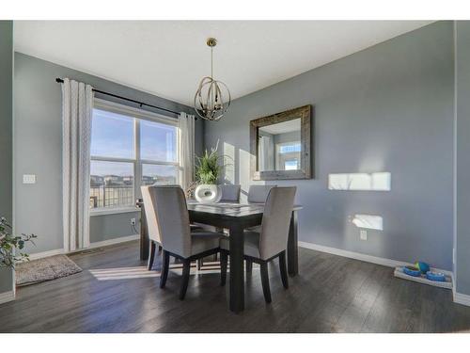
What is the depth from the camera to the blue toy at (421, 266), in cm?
208.0
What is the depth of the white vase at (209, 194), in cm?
247.3
